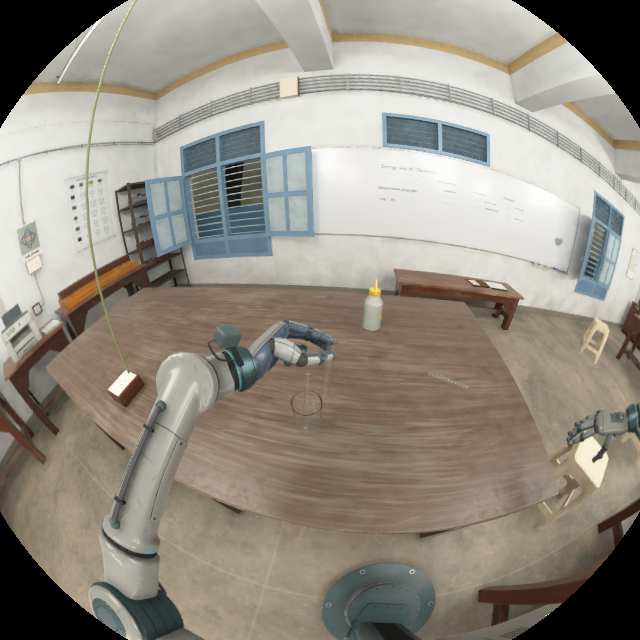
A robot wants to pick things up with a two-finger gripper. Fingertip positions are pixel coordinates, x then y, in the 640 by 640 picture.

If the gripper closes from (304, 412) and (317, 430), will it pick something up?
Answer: Yes

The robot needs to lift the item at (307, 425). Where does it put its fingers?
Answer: [[288, 417], [324, 421]]

